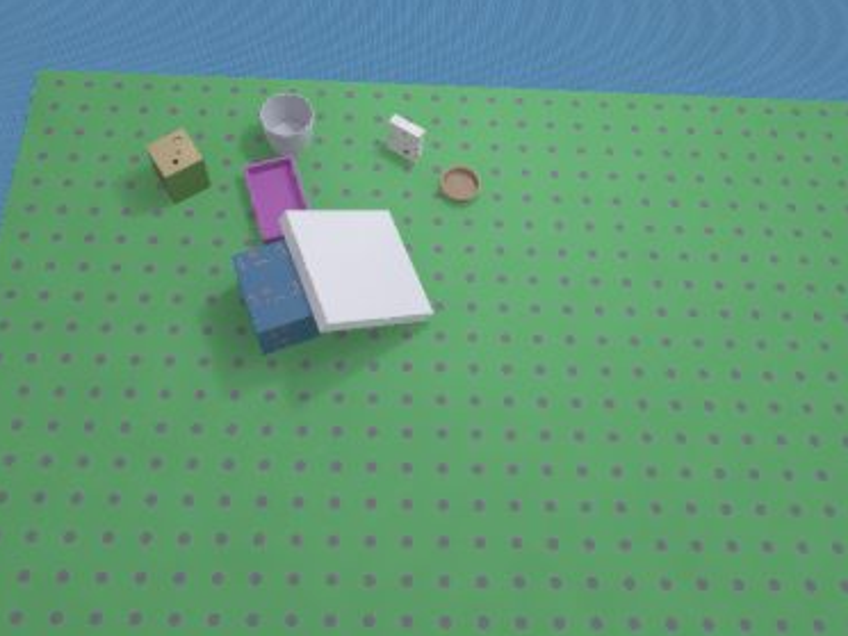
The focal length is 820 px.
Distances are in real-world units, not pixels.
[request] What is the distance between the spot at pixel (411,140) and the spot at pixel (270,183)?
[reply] 21.3cm.
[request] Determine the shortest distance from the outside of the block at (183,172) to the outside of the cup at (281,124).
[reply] 10.0cm.
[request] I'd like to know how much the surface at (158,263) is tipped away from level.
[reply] 0°.
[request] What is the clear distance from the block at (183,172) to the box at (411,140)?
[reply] 26.4cm.
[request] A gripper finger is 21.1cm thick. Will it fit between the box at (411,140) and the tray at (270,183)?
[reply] No.
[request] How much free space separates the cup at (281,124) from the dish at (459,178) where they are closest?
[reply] 19.9cm.
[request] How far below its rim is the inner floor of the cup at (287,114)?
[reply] 5.8cm.
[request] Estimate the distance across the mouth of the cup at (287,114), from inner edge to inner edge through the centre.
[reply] 7.2cm.
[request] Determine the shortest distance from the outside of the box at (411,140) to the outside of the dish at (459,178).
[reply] 4.6cm.
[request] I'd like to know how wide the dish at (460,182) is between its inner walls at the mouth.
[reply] 5.2cm.
